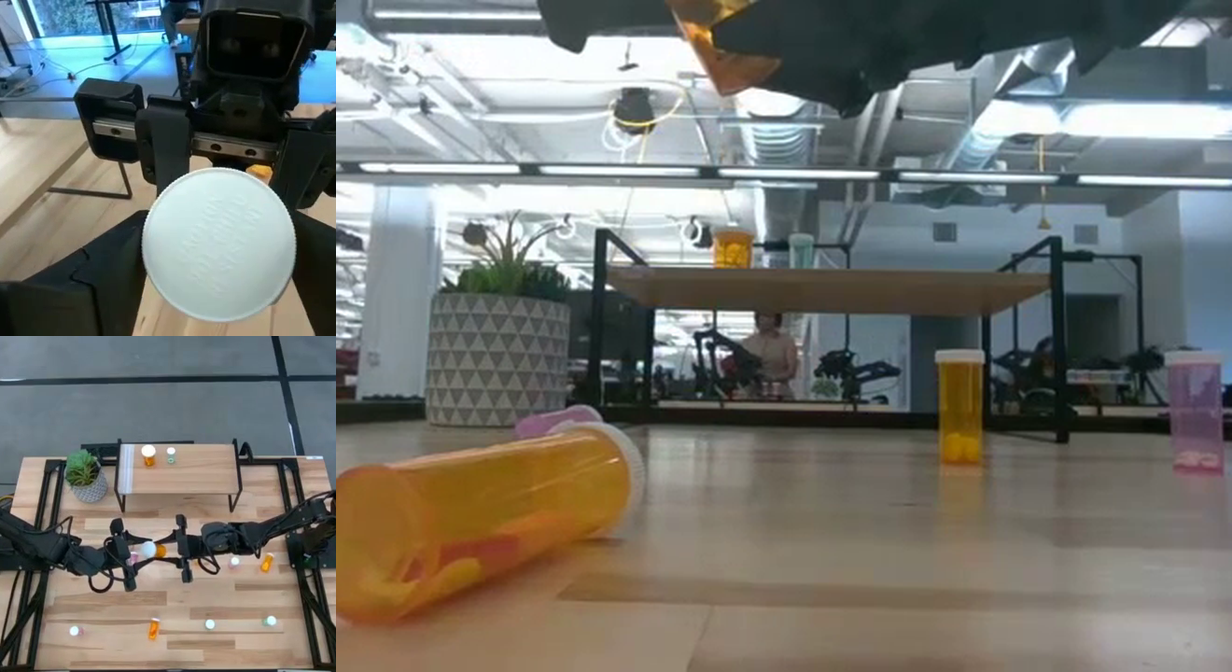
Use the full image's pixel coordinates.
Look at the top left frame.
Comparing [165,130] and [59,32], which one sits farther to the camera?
[59,32]

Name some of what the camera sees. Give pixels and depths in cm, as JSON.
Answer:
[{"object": "cap", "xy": [219, 244], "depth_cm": 8.4}]

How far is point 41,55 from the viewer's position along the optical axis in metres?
4.360

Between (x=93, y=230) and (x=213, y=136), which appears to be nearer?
(x=213, y=136)

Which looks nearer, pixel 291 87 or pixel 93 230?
pixel 291 87

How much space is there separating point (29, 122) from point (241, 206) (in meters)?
0.461

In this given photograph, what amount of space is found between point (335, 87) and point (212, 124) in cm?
285.9

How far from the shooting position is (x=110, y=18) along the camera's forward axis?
4.042m

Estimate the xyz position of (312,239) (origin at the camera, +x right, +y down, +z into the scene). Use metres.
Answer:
(0.040, 0.020, 0.081)

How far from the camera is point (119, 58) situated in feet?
13.165

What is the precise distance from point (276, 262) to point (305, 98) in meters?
2.725

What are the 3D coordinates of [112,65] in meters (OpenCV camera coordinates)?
(-0.676, -1.257, 3.776)

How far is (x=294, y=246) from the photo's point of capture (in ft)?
0.273

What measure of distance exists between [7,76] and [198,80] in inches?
168.85

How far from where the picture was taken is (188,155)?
0.523ft

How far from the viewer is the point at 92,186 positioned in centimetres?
57.2

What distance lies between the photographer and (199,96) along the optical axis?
0.570 ft

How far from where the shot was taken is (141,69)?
139.49 inches
